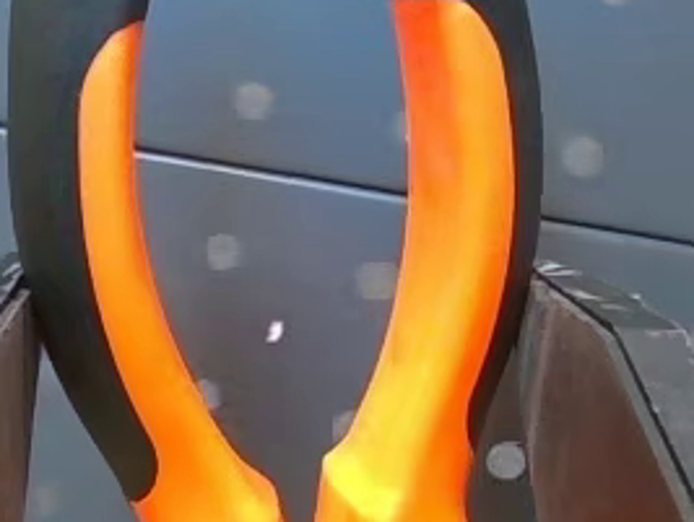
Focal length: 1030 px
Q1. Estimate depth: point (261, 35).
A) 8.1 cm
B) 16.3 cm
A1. B) 16.3 cm

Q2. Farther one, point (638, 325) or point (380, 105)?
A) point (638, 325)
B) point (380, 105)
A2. B) point (380, 105)

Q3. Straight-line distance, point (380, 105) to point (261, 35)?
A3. 2.2 cm

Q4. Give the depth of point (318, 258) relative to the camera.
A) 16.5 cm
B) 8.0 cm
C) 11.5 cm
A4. A) 16.5 cm

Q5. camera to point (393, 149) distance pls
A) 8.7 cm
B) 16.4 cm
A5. B) 16.4 cm

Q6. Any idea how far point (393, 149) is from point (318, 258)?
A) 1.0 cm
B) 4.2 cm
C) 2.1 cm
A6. C) 2.1 cm

